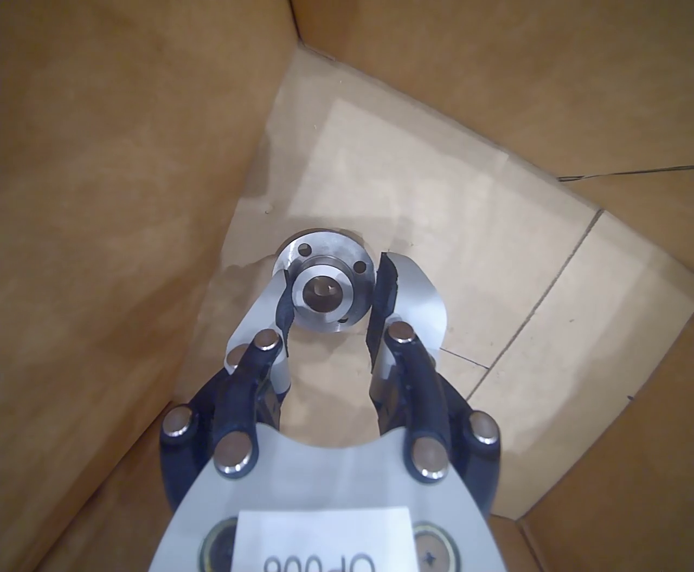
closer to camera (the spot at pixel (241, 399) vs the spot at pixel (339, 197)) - The spot at pixel (241, 399).
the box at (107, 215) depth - 2 inches.
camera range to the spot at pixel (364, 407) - 7 inches.
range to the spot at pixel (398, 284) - 4 inches.
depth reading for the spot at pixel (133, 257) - 3 inches.
